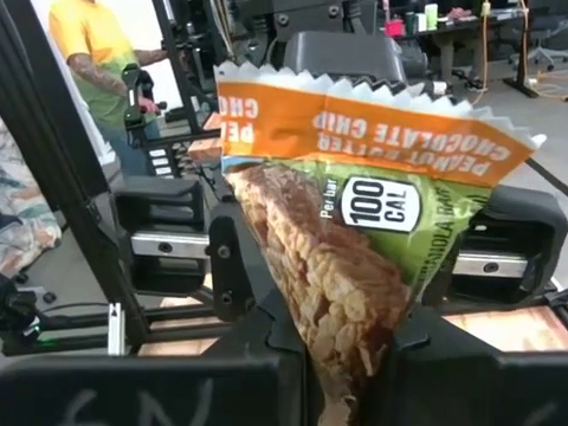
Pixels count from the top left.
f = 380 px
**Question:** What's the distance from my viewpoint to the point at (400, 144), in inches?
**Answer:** The point at (400, 144) sits about 2.7 inches away.

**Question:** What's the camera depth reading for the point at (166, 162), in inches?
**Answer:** About 68.7 inches from the camera.

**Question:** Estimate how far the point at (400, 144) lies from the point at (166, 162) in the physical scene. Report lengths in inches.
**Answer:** Looks like 70.0 inches.

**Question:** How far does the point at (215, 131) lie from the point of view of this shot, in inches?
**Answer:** Around 67.7 inches.

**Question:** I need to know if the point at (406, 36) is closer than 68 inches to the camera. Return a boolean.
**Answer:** False

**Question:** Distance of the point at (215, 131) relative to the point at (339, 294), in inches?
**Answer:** It comes to 67.8 inches.

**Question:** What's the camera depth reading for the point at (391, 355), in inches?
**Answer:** 2.5 inches.

